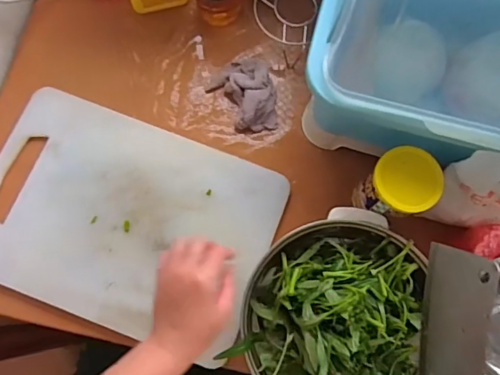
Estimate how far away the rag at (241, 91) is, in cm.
66.2
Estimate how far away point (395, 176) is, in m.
0.543
